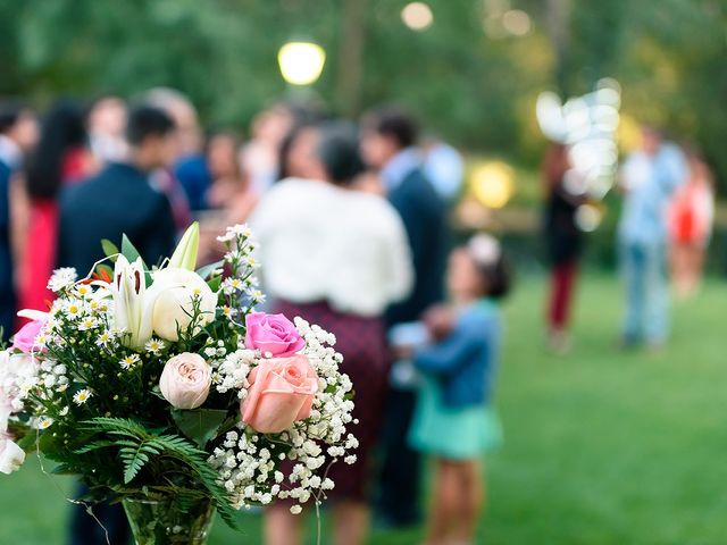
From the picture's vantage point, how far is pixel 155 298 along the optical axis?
75.8 inches

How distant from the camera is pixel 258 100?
63.2ft

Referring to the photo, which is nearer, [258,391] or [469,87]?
[258,391]

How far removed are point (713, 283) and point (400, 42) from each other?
7.44 meters

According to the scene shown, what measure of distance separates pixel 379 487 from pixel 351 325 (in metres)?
1.80

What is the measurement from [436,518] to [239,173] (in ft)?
12.9

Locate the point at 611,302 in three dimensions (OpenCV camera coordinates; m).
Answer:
(3.34, 0.40, 14.87)

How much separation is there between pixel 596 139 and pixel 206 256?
57.4 feet

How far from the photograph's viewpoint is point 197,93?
2092 cm

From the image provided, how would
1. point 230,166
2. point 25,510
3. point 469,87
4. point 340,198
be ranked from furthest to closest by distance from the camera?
point 469,87, point 230,166, point 25,510, point 340,198

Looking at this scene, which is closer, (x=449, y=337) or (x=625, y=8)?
(x=449, y=337)

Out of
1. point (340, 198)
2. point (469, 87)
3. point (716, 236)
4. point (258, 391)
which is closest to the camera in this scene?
point (258, 391)

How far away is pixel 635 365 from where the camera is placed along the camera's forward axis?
1010cm

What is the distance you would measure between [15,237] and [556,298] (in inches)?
244

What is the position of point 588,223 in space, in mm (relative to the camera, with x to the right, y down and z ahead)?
(2281, -500, 11180)

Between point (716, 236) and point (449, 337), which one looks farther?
point (716, 236)

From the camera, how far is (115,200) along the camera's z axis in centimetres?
429

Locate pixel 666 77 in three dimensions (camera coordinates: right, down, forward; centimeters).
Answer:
(784, -504, 2861)

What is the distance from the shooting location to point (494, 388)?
8922 mm

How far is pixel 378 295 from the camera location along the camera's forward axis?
4.41 meters

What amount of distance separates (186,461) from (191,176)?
7.04m

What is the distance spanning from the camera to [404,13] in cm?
2030

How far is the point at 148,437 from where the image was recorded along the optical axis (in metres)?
1.88
